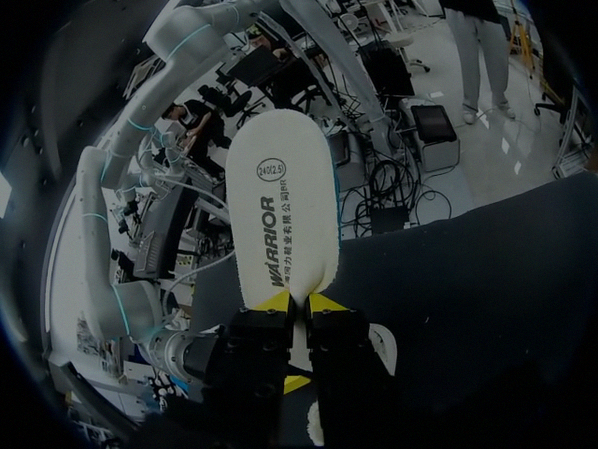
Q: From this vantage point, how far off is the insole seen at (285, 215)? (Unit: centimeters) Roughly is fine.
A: 10 centimetres.
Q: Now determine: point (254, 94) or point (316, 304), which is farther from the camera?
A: Point (254, 94).
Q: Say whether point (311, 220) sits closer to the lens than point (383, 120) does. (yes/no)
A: Yes.
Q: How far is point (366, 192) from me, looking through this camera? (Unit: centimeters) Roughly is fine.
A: 107 centimetres.
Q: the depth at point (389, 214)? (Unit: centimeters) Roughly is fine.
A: 95 centimetres.
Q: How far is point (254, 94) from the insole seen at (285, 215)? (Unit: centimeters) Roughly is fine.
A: 438 centimetres.
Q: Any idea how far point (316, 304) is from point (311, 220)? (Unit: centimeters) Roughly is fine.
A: 4 centimetres.
